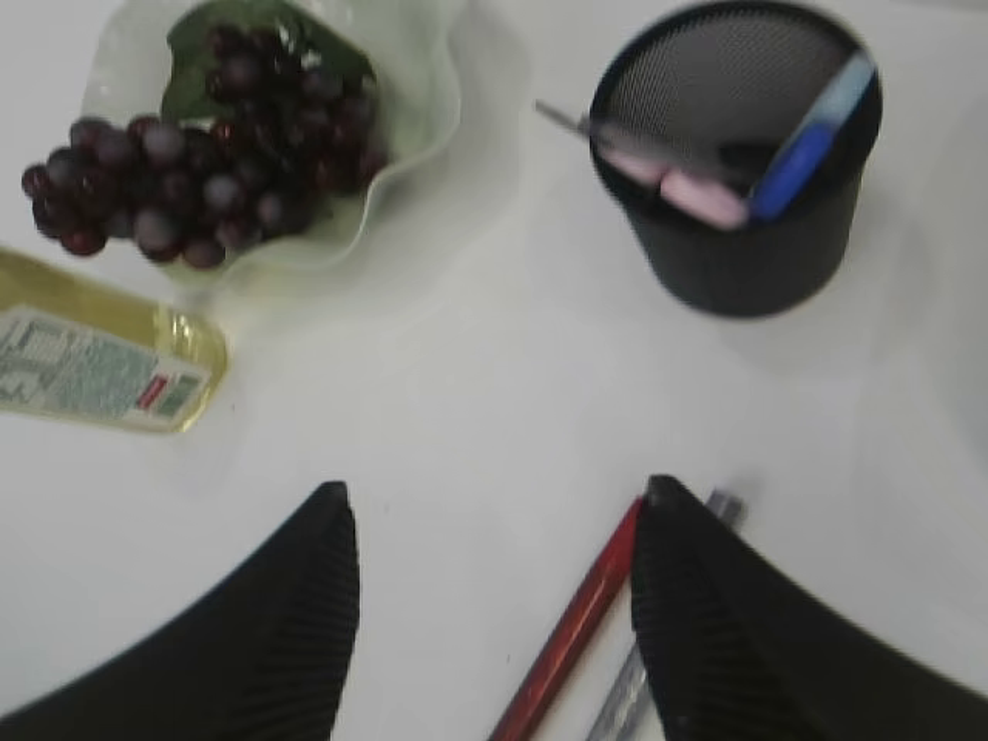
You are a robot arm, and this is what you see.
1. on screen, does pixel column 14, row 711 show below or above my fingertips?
Pixel column 14, row 711 appears below the fingertips in the 2D image.
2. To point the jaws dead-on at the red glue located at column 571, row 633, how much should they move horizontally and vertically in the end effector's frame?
It's 32 mm right and 144 mm down in the gripper's frame.
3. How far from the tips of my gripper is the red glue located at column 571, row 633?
roughly 186 mm
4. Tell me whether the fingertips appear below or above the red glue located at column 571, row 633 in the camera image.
In the camera image, the fingertips are above the red glue located at column 571, row 633.
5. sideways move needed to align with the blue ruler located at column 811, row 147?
Probably 92 mm right.
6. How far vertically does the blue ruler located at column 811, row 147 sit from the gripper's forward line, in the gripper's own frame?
Around 35 mm up, I think.
